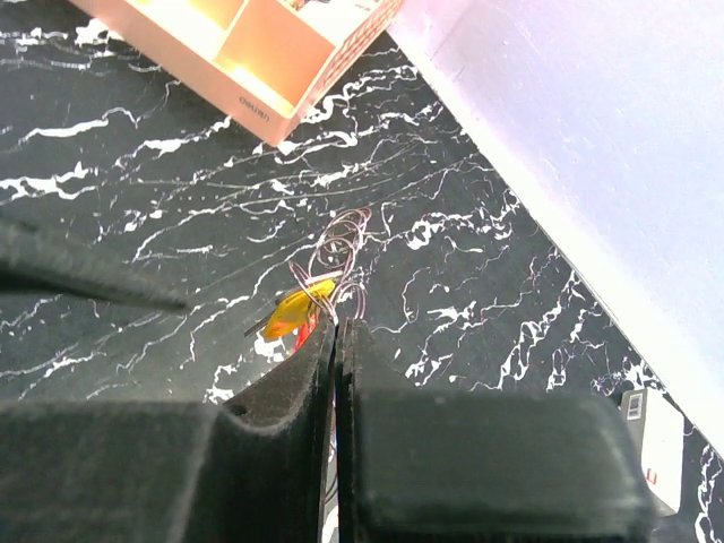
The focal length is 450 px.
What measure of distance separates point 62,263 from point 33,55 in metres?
0.392

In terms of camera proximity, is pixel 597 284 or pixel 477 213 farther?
pixel 597 284

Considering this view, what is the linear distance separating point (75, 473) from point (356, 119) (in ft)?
1.633

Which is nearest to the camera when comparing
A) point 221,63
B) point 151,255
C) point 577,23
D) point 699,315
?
point 151,255

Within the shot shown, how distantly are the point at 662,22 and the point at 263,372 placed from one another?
49.2 centimetres

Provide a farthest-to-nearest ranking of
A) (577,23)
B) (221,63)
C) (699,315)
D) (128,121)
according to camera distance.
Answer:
1. (699,315)
2. (577,23)
3. (221,63)
4. (128,121)

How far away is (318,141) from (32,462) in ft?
1.469

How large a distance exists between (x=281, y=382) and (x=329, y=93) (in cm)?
45.8

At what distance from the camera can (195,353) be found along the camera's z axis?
31.5 centimetres

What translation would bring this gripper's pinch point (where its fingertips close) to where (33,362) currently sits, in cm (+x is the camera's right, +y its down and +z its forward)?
(-19.5, 3.7, 12.1)

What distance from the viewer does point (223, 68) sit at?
411mm

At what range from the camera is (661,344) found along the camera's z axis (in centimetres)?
55.2

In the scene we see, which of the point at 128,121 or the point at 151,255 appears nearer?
the point at 151,255

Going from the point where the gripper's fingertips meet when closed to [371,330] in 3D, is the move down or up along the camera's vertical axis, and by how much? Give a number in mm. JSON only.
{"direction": "down", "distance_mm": 31}

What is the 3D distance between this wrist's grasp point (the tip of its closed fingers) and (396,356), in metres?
0.249

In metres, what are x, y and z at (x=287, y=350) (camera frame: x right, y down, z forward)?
(-0.058, 0.058, 0.347)

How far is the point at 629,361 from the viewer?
532 mm

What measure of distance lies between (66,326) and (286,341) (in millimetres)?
149

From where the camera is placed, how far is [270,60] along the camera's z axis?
0.417 m

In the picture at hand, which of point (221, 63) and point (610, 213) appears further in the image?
point (610, 213)

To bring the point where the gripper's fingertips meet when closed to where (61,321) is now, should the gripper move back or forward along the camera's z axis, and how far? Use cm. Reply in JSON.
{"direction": "forward", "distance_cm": 13.7}

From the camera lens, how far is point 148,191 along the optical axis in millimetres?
349

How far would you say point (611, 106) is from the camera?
0.484 meters

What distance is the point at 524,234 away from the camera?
54.2 cm

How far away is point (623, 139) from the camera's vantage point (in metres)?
0.490

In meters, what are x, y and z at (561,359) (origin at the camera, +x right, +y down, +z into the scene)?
(0.216, 0.091, 0.481)

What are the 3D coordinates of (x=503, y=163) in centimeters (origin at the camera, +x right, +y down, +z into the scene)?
(18.3, -14.6, 57.6)
